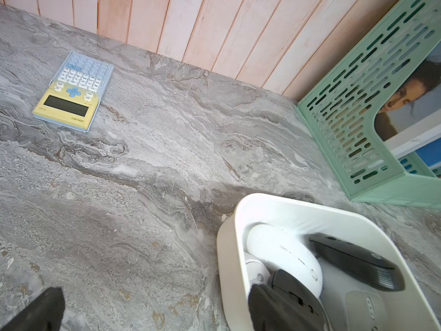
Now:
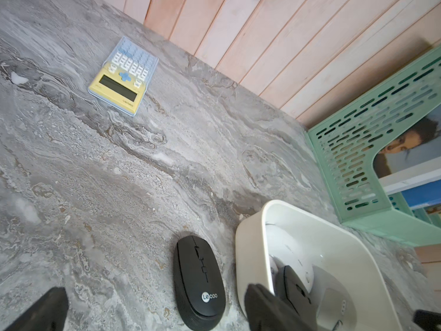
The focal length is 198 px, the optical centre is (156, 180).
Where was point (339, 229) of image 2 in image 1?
[341, 210]
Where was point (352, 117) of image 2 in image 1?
[343, 79]
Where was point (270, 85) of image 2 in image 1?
[245, 64]
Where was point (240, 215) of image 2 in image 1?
[223, 216]
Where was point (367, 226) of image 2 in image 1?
[382, 197]
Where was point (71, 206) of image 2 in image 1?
[15, 247]
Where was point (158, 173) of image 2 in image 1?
[119, 188]
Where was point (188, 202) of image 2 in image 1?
[157, 214]
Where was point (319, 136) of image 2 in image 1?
[310, 108]
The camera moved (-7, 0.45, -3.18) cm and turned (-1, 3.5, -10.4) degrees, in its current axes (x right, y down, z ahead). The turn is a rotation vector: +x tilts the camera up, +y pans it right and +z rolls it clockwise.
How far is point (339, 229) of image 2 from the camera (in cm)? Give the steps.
Same point in image 1: (341, 210)
Lens distortion: small
With the camera's turn undone = (341, 210) rotated by (1, -3.5, 10.4) degrees = (311, 235)
Disparity in x = 311 - 339 = -28 px
Pixels from centre = 311 - 156 = 155 px
Depth = (focal length * move right - pixels from centre * move ahead) / disparity = (198 * (-7) - 155 * (-3.18)) / (-28) = (-1386 - (-492.9)) / (-28) = -893.1 / (-28) = 31.9 cm
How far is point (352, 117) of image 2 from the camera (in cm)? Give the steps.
Same point in image 1: (343, 79)
Lens distortion: small, but non-square pixels can throw off triangulation
Depth by eye ≈ 47.2 cm
